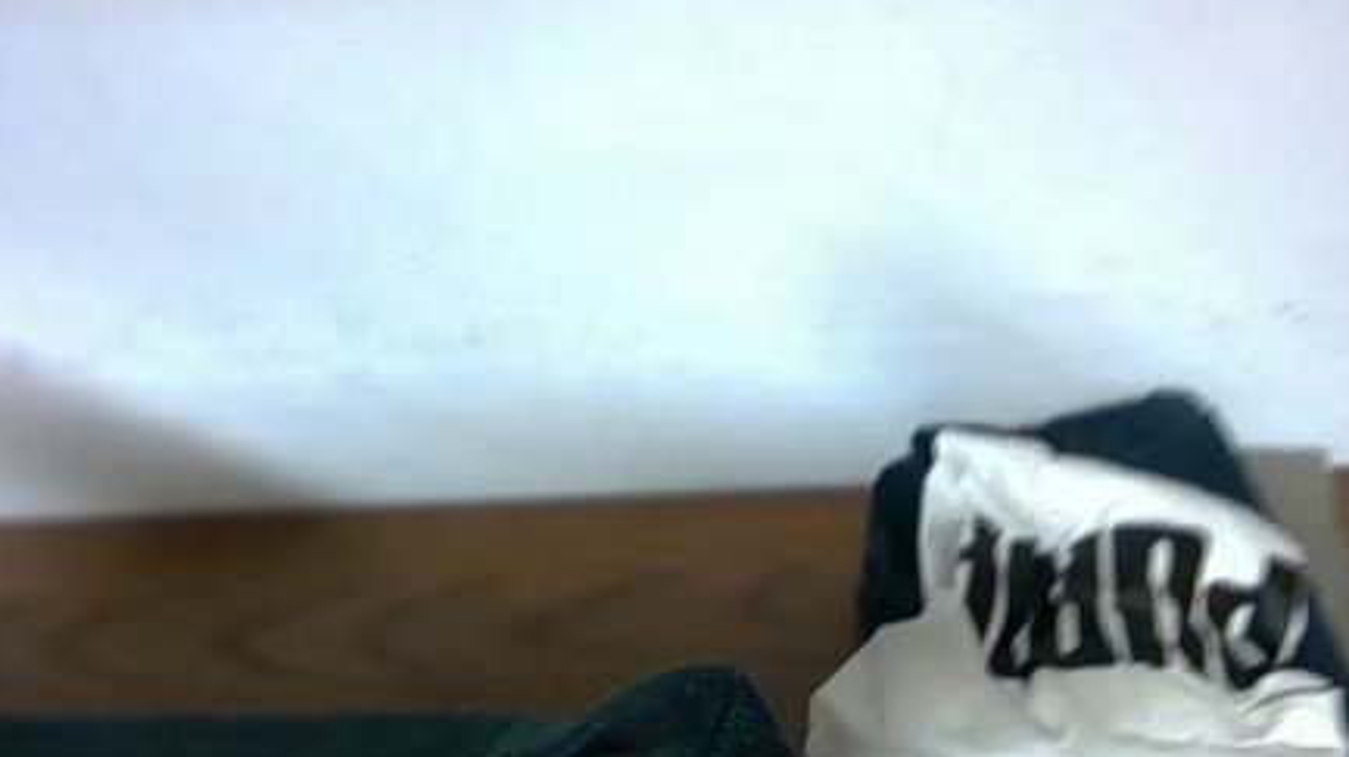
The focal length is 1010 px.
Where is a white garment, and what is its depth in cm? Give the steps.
Position in the image: (1017, 755)
Edge pixels: (922, 613), (1347, 735)
Span in the image = sqrt((1347 - 922)**2 + (735 - 613)**2) = 442 px
Actual span ~ 20.3 cm
Depth = focal length * actual span / span in the image = 1010 * 20.3 / 442 = 46.4 cm
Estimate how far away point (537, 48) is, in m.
0.441
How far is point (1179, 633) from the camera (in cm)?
48.8
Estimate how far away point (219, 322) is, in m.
0.564
